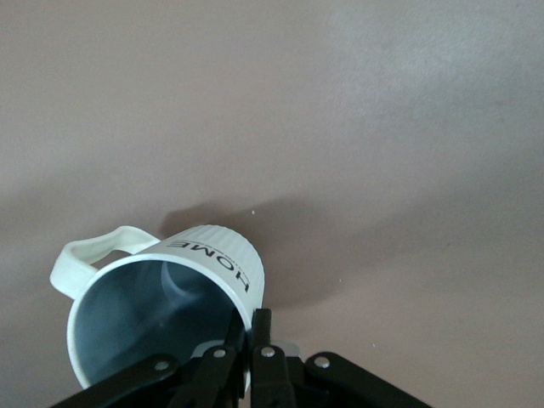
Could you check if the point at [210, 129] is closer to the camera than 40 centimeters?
Yes.
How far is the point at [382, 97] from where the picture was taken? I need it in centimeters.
22.5 centimeters.
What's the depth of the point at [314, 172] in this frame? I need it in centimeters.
23.5 centimeters.
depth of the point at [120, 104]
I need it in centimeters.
23.7 centimeters.
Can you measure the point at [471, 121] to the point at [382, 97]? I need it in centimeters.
6.3 centimeters.
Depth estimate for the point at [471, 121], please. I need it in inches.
8.8 inches.
